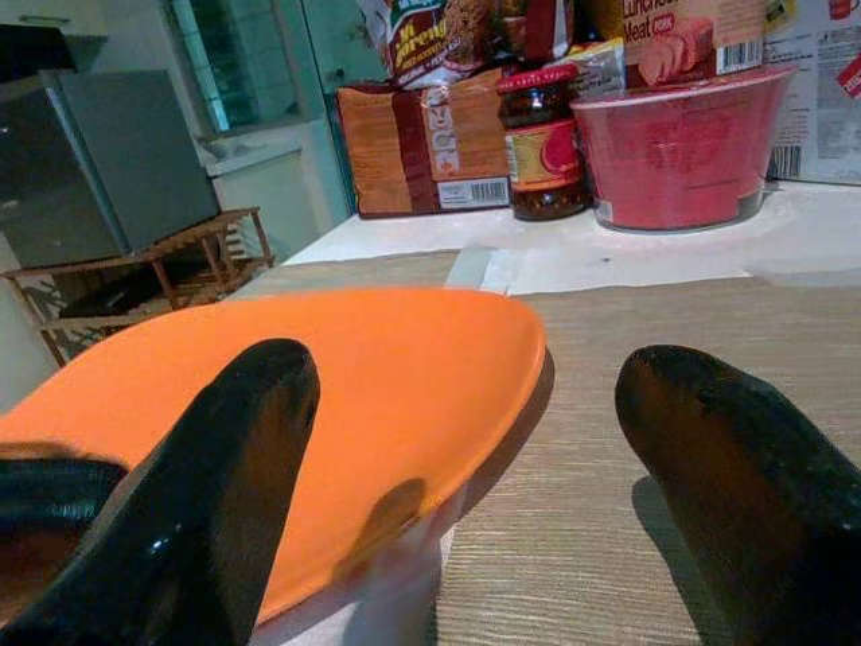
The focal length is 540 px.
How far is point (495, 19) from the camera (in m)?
0.43
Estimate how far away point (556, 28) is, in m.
0.42
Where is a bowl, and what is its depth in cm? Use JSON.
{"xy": [677, 155], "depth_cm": 32.1}
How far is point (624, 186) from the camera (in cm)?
35.0
